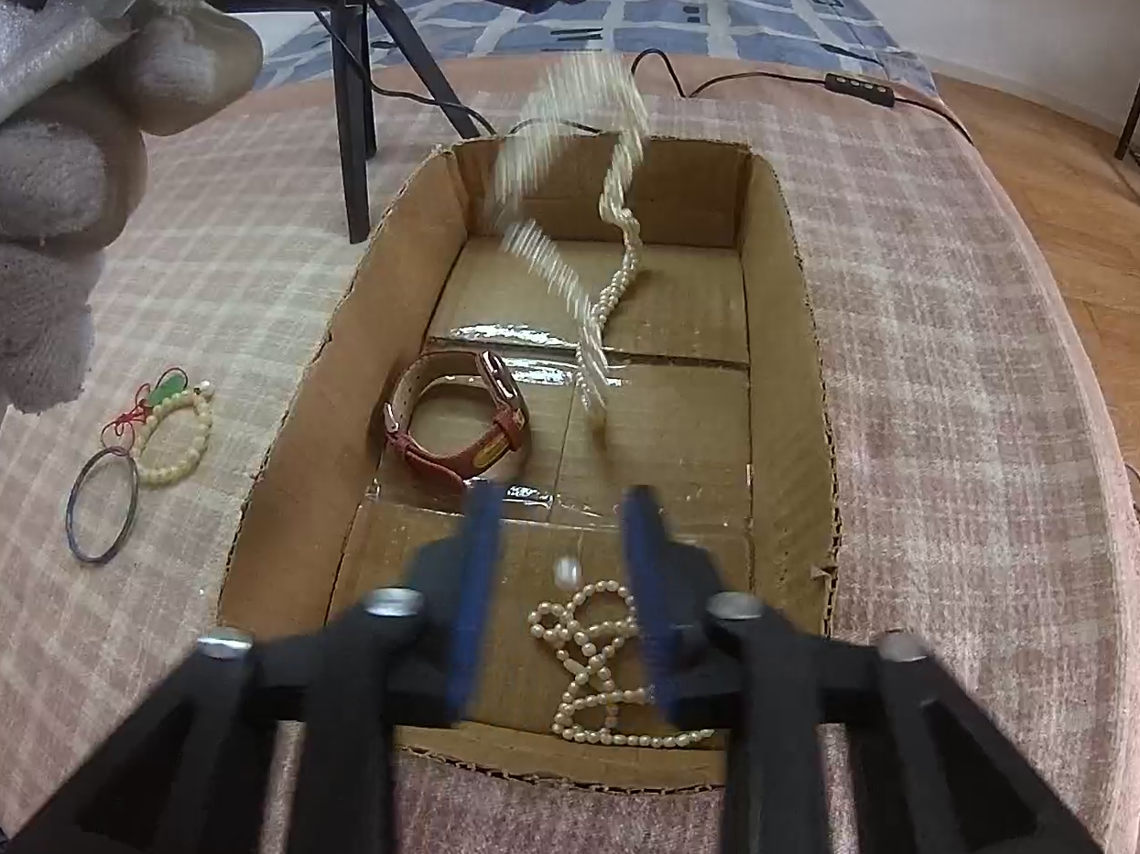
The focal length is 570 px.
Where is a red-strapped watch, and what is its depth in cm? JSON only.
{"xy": [459, 366], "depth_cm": 24.8}
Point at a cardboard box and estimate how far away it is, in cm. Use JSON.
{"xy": [719, 420], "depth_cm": 22.8}
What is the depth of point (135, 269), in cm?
36.7
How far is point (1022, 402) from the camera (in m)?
0.210
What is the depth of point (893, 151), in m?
0.363
